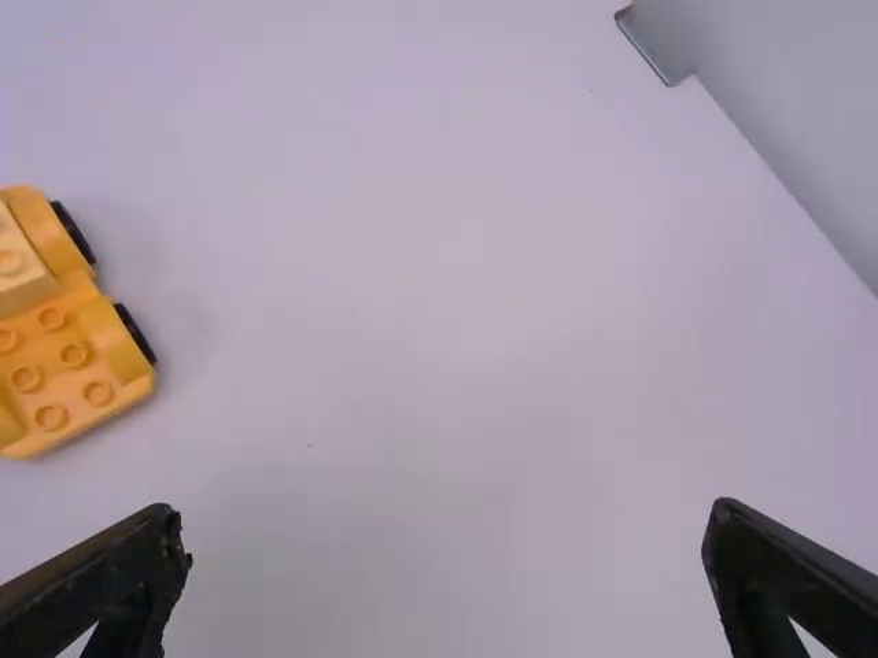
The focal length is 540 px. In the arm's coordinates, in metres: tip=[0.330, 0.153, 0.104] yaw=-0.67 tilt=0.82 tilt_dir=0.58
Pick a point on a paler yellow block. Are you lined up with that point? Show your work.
Paler yellow block: at (19, 272)
Going straight down, the gripper lands at: (338, 521)
Gap right in the image ≈ -0.115 m
Gap up in the image ≈ 0.081 m
Image right, in the arm's axes = (cos(yaw), sin(yaw)) = (cos(-0.67), sin(-0.67)) = (0.784, -0.621)
Image up, in the arm's axes = (-sin(yaw), cos(yaw)) = (0.621, 0.784)
Move = gap right · image right + gap up · image up = -0.115 · (0.784, -0.621) + 0.081 · (0.621, 0.784) = (-0.040, 0.135) m
New position = tip + move = (0.330, 0.153) + (-0.040, 0.135) = (0.290, 0.288) m
Distance to move = √((-0.040)² + 0.135²) = 0.141 m
Lined up (within 0.02 m)? 0.141 ≥ 0.02, so no
